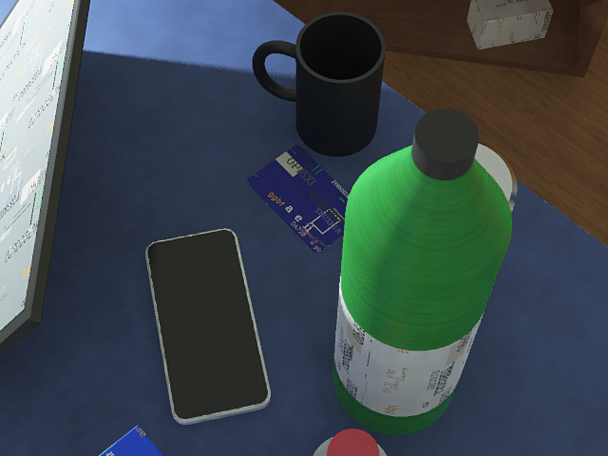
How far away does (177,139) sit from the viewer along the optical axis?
0.865m

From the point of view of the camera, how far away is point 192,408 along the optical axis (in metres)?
0.747

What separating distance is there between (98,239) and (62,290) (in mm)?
49

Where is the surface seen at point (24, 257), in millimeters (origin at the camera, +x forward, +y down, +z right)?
(626, 18, -164)

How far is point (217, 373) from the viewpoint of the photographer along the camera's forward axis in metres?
0.759

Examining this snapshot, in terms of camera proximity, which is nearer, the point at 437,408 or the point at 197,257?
the point at 437,408

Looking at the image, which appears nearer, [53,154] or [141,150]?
[53,154]

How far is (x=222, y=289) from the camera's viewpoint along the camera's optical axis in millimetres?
791

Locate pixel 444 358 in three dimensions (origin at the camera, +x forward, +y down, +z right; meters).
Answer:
(0.630, 0.077, 0.083)

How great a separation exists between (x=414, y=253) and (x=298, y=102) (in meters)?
0.321

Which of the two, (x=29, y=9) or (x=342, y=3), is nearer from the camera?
(x=29, y=9)

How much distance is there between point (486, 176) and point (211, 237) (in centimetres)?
31.9

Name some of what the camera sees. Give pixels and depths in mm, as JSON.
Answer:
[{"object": "card", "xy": [303, 197], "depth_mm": 838}, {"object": "phone", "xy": [206, 327], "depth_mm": 776}]

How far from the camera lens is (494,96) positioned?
5.988ft

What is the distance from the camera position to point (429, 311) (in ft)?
1.845

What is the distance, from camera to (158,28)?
0.919m

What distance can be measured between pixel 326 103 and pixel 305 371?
0.199 meters

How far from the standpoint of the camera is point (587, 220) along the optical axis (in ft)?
5.607
